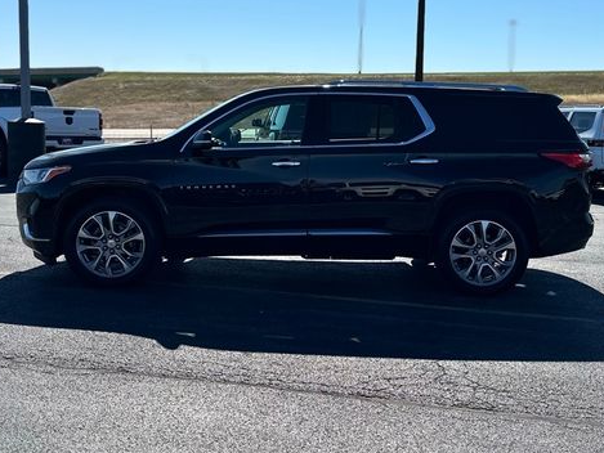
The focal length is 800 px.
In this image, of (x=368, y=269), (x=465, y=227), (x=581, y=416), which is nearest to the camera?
(x=581, y=416)

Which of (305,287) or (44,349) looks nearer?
(44,349)

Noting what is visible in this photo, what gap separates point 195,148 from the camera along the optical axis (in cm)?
704

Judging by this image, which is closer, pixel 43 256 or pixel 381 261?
pixel 43 256

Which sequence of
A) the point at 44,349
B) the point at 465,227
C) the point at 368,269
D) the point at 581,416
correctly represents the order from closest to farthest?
the point at 581,416 → the point at 44,349 → the point at 465,227 → the point at 368,269

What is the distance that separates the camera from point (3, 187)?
15.9m

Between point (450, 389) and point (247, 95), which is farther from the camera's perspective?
point (247, 95)

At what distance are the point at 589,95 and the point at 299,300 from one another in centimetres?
6230

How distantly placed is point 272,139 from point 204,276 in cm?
160

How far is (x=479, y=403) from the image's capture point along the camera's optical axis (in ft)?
15.2

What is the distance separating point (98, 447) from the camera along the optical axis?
13.1 feet

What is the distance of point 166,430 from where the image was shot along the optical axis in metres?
4.20

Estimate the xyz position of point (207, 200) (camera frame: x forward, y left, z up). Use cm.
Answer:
(705, 83, 23)

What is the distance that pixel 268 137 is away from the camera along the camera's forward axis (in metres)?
7.25

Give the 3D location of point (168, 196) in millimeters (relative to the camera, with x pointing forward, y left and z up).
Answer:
(7059, 1184, 269)

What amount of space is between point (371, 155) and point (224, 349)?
7.90 feet

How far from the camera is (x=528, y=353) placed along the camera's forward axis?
5558mm

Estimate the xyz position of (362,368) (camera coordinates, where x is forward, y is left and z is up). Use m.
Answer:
(5.19, -0.39, -0.92)

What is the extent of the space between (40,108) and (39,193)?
427 inches

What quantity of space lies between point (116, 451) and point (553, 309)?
13.7ft

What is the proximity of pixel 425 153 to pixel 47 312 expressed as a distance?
3491mm

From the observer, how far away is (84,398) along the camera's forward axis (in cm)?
463

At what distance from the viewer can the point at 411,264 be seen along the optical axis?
8.71 m
